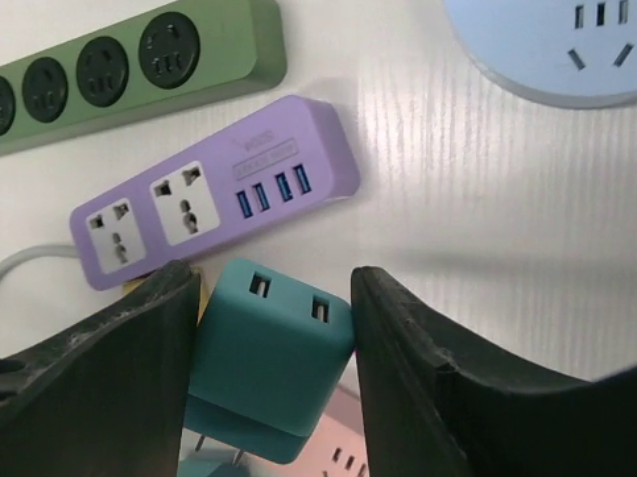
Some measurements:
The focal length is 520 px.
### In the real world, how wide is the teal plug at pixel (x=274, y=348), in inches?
About 1.5 inches, judging by the image.

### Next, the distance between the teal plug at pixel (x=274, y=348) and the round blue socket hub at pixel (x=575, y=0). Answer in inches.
It's about 6.1 inches.

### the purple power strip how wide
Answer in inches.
Roughly 1.9 inches.

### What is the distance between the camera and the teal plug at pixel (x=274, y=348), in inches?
Estimated at 5.2 inches.

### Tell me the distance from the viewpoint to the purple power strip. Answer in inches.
The depth is 8.9 inches.

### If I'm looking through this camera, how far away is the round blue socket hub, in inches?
6.9 inches or so.

